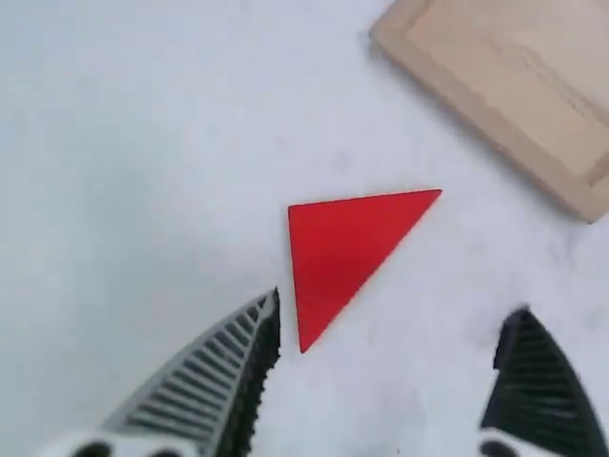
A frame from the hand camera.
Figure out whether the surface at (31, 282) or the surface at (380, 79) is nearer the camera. the surface at (380, 79)
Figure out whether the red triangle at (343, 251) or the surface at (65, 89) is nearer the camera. the red triangle at (343, 251)
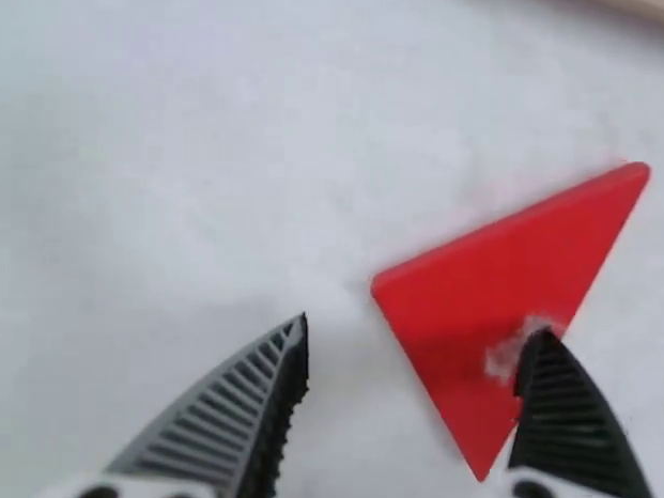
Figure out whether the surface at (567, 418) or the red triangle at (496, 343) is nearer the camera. the surface at (567, 418)
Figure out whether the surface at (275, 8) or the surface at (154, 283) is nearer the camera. the surface at (275, 8)
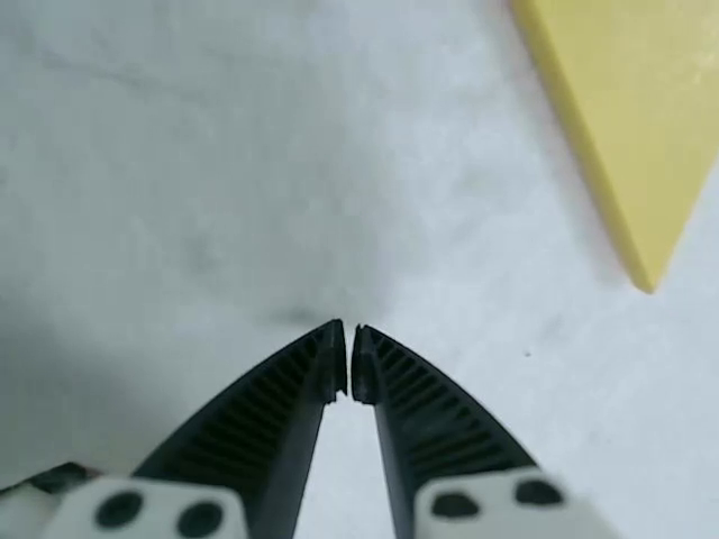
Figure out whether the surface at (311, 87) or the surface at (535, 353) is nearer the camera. the surface at (311, 87)
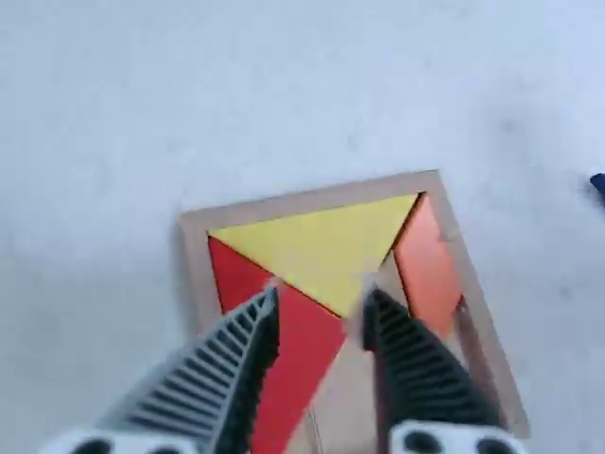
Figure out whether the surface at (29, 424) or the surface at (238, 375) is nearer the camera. the surface at (238, 375)
